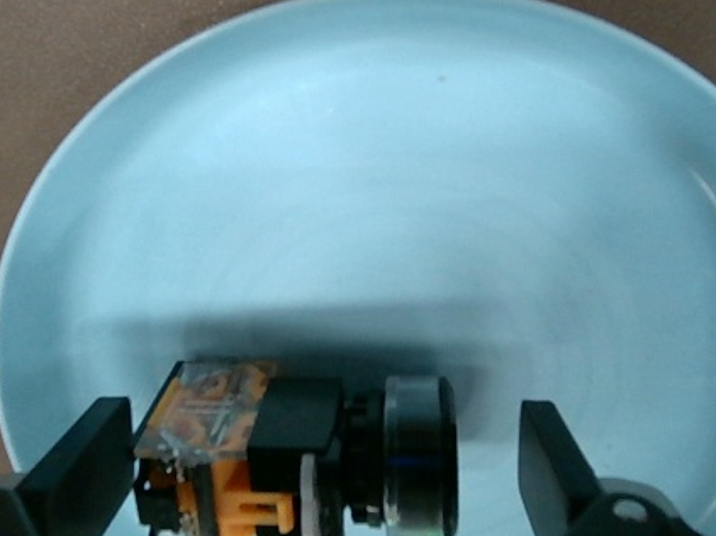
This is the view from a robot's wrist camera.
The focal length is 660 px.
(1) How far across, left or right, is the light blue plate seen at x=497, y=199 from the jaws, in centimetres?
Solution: 3.8 cm right
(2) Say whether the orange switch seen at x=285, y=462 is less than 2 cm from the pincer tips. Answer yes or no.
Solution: No
